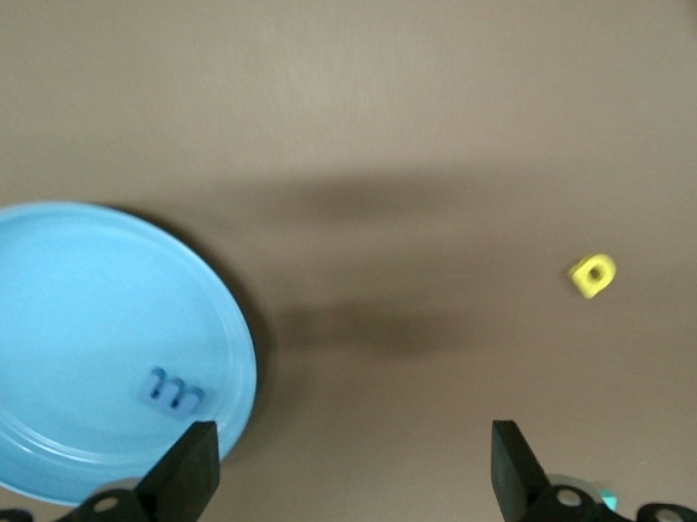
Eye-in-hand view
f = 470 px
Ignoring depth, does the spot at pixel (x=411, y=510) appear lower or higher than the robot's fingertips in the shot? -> lower
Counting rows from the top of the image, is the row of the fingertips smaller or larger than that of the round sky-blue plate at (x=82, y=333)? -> larger
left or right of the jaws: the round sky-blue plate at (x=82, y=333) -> left
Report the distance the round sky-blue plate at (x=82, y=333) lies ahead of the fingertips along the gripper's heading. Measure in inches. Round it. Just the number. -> 5
